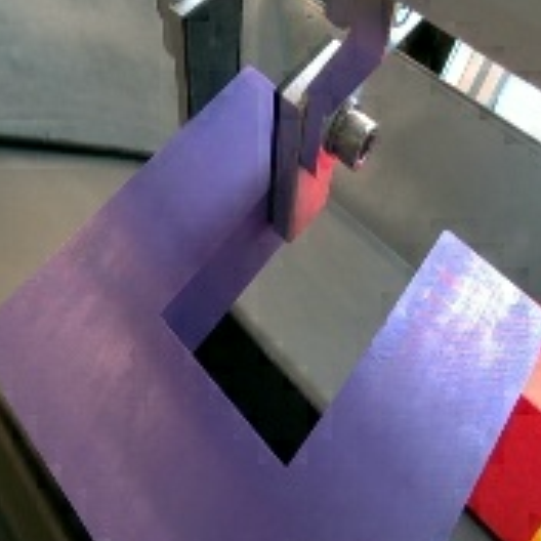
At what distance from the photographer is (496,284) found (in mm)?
176

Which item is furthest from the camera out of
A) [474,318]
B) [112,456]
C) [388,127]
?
[388,127]

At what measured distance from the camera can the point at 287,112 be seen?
0.16 metres

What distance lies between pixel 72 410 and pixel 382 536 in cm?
9.6

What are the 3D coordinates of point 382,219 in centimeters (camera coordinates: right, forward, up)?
(12.6, 55.7, 4.3)

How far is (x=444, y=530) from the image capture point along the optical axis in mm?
139

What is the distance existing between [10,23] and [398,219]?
413 mm

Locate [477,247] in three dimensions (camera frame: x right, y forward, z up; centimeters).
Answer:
(21.6, 52.2, 1.8)

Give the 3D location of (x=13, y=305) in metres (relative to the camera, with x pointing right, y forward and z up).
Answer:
(-0.089, 0.158, -0.009)

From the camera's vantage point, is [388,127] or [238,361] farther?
[388,127]

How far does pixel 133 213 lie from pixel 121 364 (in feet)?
0.15

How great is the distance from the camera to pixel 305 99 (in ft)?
0.52

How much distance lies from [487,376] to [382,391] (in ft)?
0.11

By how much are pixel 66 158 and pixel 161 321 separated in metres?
0.18

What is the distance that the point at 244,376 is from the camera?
0.506 feet

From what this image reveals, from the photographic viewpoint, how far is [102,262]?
16.8 centimetres

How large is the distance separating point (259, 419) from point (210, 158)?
0.270 feet

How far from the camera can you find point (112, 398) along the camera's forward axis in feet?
0.48

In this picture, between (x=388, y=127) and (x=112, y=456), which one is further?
(x=388, y=127)

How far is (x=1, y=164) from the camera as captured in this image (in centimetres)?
25.3

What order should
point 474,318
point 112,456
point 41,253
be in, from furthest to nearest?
1. point 41,253
2. point 474,318
3. point 112,456

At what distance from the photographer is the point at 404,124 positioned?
0.56 metres

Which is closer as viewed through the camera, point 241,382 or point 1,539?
point 1,539
